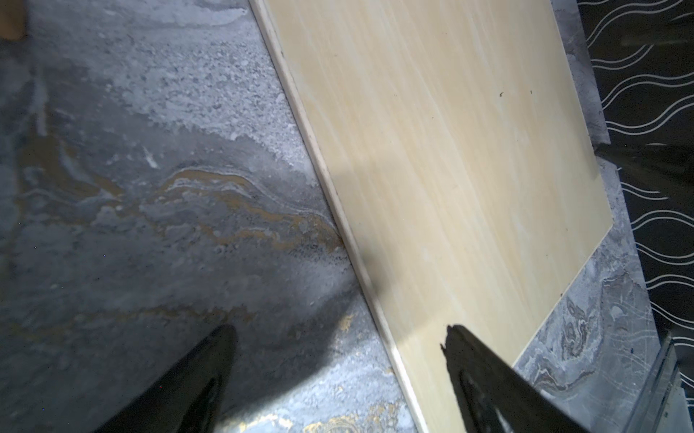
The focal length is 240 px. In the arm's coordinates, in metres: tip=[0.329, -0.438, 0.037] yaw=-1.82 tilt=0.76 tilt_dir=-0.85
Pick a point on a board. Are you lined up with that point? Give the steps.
Board: pixel (432, 96)
Going straight down, the gripper lands at: (321, 325)
Gap right in the image ≈ 0.075 m
Gap up in the image ≈ 0.123 m
Image right, in the arm's axes = (cos(yaw), sin(yaw)) = (cos(-1.82), sin(-1.82)) = (-0.247, -0.969)
Image up, in the arm's axes = (-sin(yaw), cos(yaw)) = (0.969, -0.247)
Move = gap right × image right + gap up × image up = 0.075 × (-0.247, -0.969) + 0.123 × (0.969, -0.247) = (0.101, -0.103) m
New position = tip + move = (0.329, -0.438) + (0.101, -0.103) = (0.430, -0.541) m
Length of the move = √(0.101² + (-0.103)²) = 0.144 m
Lined up (within 0.02 m)? 0.144 ≥ 0.02, so no
